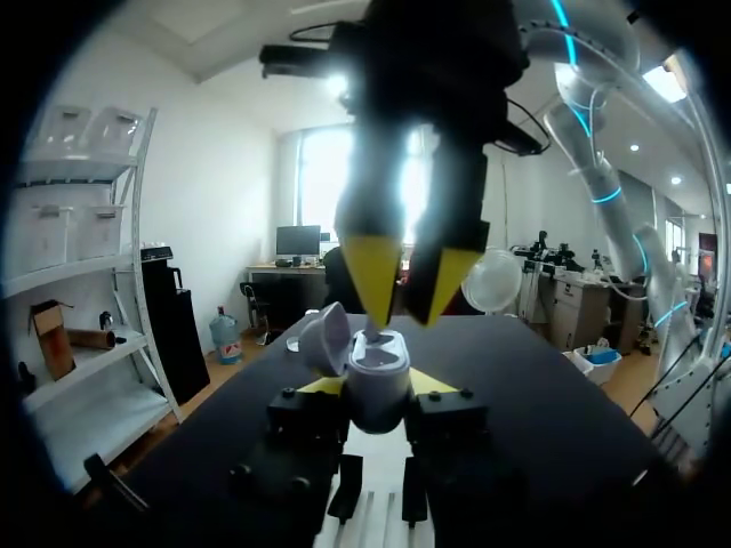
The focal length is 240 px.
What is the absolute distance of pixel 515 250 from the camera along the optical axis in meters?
2.028

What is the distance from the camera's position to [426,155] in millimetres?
2605

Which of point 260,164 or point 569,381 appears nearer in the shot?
point 569,381

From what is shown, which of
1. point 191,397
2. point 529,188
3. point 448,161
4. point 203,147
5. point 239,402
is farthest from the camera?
point 529,188

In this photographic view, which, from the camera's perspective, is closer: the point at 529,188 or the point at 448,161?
the point at 448,161

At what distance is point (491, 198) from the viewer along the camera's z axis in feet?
8.760

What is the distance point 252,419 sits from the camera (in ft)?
0.862

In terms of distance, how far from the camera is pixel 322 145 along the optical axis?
2734 millimetres

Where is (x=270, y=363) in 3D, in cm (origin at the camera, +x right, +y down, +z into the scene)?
(-21.4, 17.0, 43.1)

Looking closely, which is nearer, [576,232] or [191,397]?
[191,397]

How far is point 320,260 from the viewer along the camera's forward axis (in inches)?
100.39

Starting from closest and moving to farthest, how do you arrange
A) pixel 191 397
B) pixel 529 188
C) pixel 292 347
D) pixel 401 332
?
pixel 292 347 < pixel 401 332 < pixel 191 397 < pixel 529 188

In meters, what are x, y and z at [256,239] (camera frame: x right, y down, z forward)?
(-1.396, -0.468, 2.531)

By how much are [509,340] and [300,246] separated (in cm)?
251.2

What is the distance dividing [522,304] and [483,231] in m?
2.745

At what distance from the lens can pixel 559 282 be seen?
1613 millimetres

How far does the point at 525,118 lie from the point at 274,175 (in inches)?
128.08

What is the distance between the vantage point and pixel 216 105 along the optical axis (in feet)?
4.804

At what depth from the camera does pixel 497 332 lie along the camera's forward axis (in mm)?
576

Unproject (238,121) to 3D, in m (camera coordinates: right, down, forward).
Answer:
(-1.479, -1.690, 1.844)

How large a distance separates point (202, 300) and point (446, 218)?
2.287 m

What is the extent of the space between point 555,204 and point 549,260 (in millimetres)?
1104

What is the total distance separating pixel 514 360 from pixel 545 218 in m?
2.749
